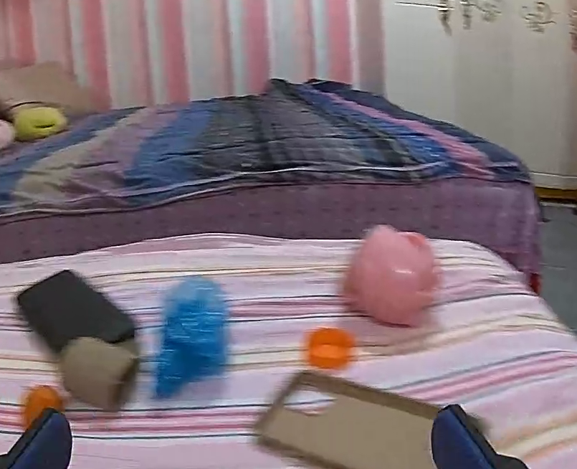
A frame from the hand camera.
Point (x=264, y=422) and point (x=367, y=384): distance? (Unit: cm) Digits only. 8.5
Point (x=242, y=99) and point (x=465, y=214): distance? (Unit: cm) Digits only. 168.6
Point (x=79, y=298) and point (x=77, y=206): distance? (Unit: cm) Digits only. 58.1
What's the camera's distance to point (x=79, y=298)? (Unit: cm) Digits only. 40.1
Estimate the camera's range to point (x=465, y=214). (Unit: cm) Digits only. 96.1
What's the camera depth reading for point (x=284, y=310)? (Unit: cm) Digits only. 40.8
depth of point (x=264, y=422)
(Unit: cm) Digits only. 27.8
